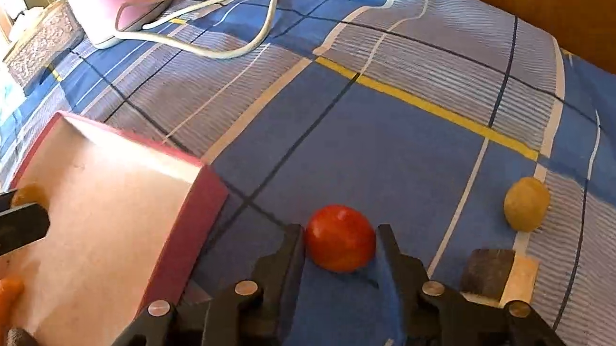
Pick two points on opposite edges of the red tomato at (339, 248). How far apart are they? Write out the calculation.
Real size ≈ 2.9 cm
Opposite edges: (337, 273), (343, 205)
Size in pixels = √((343 - 337)² + (273 - 205)²) = 68 px
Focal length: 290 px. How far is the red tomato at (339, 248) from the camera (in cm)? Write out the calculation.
Depth = focal length × real size / size in pixels = 290 × 2.9 / 68 = 12.4 cm
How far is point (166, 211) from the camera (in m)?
0.14
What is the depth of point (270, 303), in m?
0.07
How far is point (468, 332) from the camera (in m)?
0.06
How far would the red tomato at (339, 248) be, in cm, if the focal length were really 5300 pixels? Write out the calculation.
Depth = focal length × real size / size in pixels = 5300 × 2.9 / 68 = 226.0 cm
